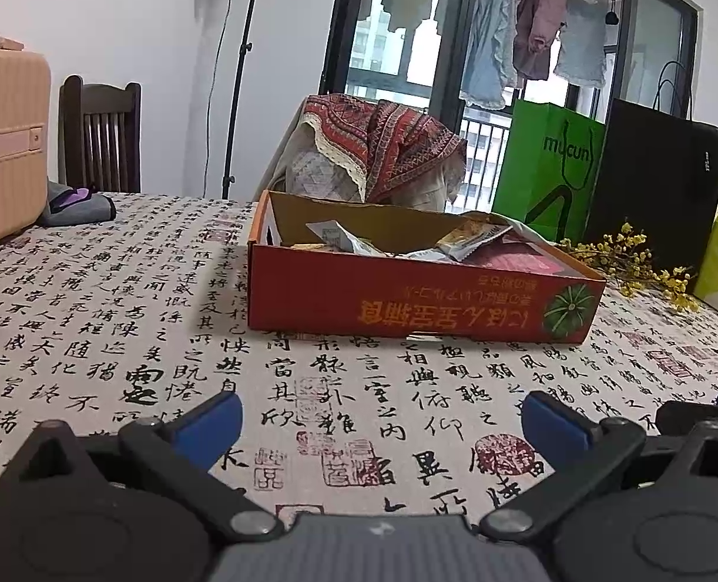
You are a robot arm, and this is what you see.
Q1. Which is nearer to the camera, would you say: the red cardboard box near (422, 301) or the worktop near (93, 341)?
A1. The worktop sits closer.

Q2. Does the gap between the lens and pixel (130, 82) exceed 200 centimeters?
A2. Nope.

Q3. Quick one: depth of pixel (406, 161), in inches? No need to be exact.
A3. Looks like 50 inches.

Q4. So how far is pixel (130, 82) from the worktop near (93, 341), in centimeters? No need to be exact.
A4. Just about 114 centimeters.

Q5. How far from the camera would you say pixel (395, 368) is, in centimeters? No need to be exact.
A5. Looks like 32 centimeters.

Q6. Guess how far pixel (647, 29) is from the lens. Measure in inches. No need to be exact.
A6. Approximately 80 inches.

